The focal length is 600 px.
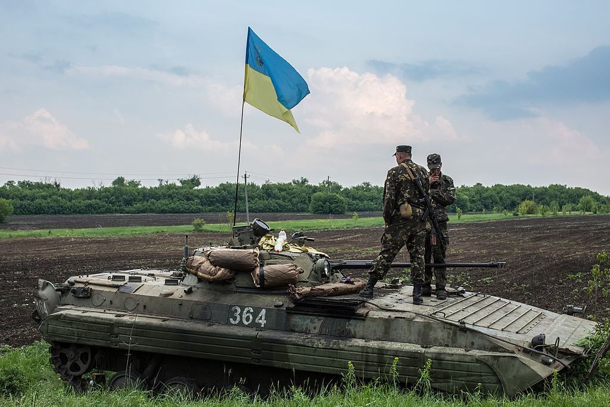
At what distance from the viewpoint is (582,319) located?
325 inches

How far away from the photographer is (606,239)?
95.1ft

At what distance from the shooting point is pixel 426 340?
683cm

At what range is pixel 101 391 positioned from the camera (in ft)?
26.0

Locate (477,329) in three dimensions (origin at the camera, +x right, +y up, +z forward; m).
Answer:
(1.93, -1.40, 6.72)

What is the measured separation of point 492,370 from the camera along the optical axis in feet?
20.8

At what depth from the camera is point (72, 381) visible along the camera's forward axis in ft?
28.0

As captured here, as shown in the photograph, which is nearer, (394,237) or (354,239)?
(394,237)

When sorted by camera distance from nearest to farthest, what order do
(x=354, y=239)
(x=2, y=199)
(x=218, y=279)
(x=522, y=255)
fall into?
(x=218, y=279) → (x=522, y=255) → (x=354, y=239) → (x=2, y=199)

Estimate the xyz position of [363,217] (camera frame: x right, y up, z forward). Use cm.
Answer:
(600, -141, 6212)

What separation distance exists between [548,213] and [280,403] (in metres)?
63.0

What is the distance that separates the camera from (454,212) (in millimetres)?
74812

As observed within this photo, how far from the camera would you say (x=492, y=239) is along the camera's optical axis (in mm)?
31406

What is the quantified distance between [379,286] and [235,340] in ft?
8.79

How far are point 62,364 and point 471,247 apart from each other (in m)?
21.5

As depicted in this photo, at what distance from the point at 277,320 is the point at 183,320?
1380 mm

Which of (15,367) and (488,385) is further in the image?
(15,367)

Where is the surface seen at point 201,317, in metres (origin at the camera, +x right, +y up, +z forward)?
(-1.38, -1.52, 8.02)

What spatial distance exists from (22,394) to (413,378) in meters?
4.99

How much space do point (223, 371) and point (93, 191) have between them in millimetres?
65954

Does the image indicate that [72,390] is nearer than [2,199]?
Yes

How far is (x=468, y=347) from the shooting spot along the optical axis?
21.8ft

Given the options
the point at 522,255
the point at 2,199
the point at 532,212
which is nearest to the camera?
the point at 522,255
